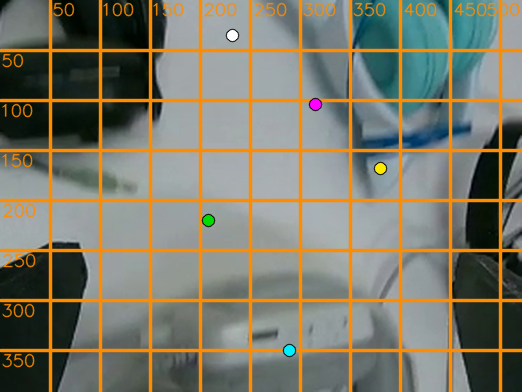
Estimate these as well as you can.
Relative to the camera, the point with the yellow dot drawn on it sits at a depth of 464 mm.
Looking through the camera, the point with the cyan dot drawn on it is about 326 mm away.
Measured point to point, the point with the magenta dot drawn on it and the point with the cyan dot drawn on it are 200 mm apart.
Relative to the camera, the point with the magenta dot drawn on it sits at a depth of 471 mm.
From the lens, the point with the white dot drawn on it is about 439 mm away.
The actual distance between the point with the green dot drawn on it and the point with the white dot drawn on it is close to 119 mm.
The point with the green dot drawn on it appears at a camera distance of 422 mm.
